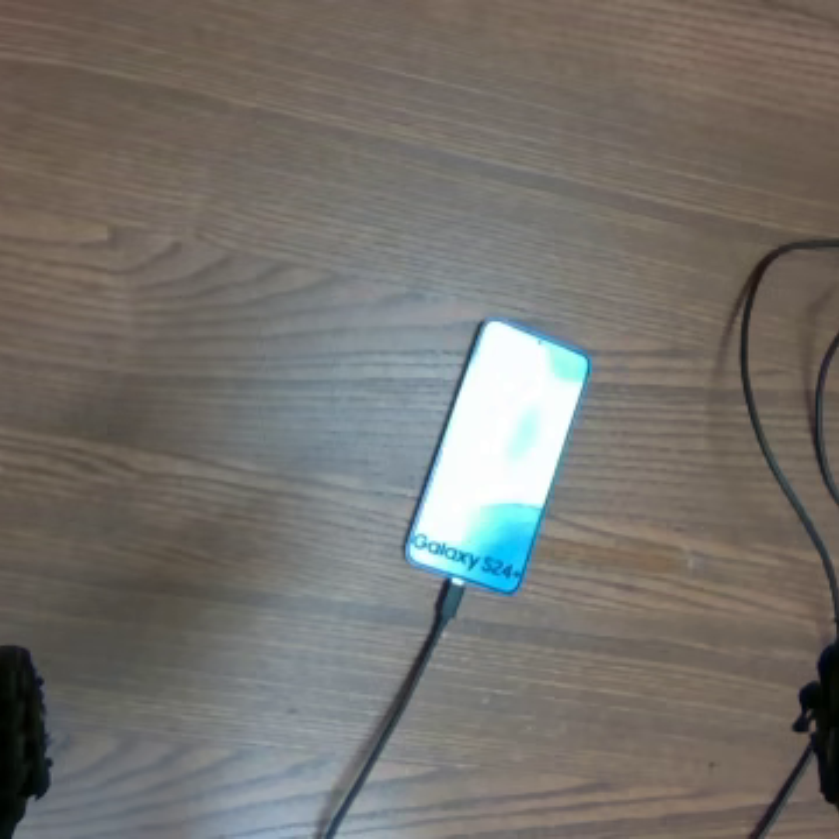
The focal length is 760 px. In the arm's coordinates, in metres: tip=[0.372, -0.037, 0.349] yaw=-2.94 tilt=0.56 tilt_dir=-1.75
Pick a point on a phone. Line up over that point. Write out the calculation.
Phone: pixel (485, 497)
Going straight down, the gripper lands at: (265, 514)
Gap right in the picture ≈ 0.131 m
Gap up in the picture ≈ 0.011 m
Picture right, in the arm's axes = (cos(yaw), sin(yaw)) = (cos(-2.94), sin(-2.94)) = (-0.980, -0.200)
Picture up, in the arm's axes = (-sin(yaw), cos(yaw)) = (0.200, -0.980)
Move = gap right × picture right + gap up × picture up = 0.131 × (-0.980, -0.200) + 0.011 × (0.200, -0.980) = (-0.126, -0.037) m
Goal = tip + move = (0.372, -0.037) + (-0.126, -0.037) = (0.246, -0.074) m
Distance to move = √((-0.126)² + (-0.037)²) = 0.131 m
Already lined up (within 0.02 m)? 0.131 ≥ 0.02, so no
